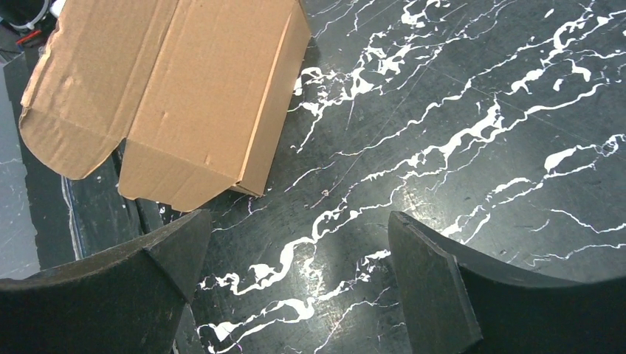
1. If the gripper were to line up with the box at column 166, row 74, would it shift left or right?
left
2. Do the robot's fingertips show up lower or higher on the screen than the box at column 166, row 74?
lower
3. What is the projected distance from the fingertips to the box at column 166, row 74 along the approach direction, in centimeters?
10.4 centimetres
